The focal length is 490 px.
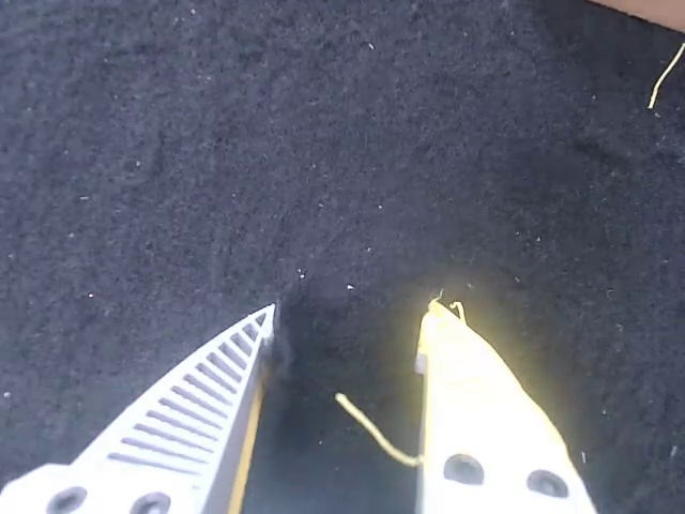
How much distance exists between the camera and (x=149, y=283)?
0.128m

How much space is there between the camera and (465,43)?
14.3 cm

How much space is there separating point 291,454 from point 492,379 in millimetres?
60

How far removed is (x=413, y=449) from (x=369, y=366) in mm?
24

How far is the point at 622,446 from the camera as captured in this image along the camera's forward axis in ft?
0.445

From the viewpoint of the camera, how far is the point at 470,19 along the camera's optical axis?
0.145m

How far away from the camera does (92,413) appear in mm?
124

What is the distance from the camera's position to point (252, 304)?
13.0 cm

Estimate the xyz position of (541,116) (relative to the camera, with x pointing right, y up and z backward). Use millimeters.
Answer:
(62, 40, -144)

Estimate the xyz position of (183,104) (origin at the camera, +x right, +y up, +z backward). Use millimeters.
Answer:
(-40, 40, -134)

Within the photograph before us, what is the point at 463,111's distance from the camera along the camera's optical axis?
142 millimetres

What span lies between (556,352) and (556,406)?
0.015 metres

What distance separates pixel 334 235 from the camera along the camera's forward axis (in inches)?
5.30

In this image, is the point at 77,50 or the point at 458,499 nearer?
the point at 458,499

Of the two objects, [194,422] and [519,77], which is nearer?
[194,422]

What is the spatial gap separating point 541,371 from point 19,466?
5.45 inches

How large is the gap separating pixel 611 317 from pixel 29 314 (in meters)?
0.158

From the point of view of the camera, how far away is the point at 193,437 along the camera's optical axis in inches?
3.30

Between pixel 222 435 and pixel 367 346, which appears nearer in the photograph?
pixel 222 435

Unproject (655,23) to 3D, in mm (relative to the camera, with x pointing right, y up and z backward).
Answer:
(101, 71, -150)

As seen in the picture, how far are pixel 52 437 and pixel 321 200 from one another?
92 millimetres
